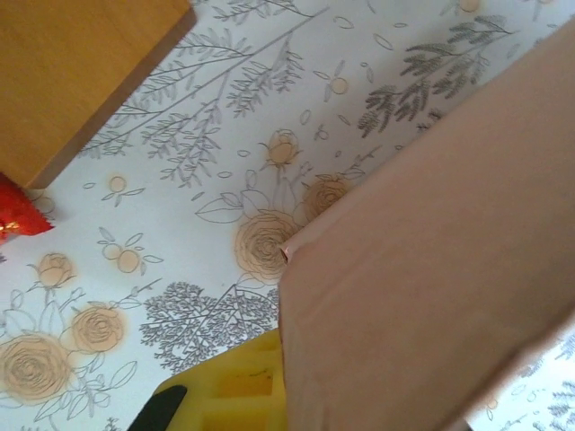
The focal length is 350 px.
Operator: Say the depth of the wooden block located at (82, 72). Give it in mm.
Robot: Around 163 mm.
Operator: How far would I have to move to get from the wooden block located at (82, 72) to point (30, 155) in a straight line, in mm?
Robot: Around 47 mm.
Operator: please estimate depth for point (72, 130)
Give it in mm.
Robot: Around 165 mm.
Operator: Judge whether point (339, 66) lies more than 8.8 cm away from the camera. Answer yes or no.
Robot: Yes.
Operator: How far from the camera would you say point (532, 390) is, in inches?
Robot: Around 9.1 in.
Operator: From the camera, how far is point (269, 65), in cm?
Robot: Around 18.9 cm.
